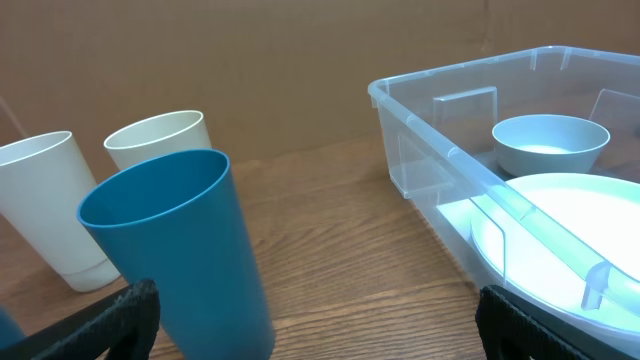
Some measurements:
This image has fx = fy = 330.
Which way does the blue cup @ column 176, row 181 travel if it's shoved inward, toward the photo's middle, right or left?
Right.

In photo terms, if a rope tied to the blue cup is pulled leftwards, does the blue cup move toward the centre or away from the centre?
Away from the centre.

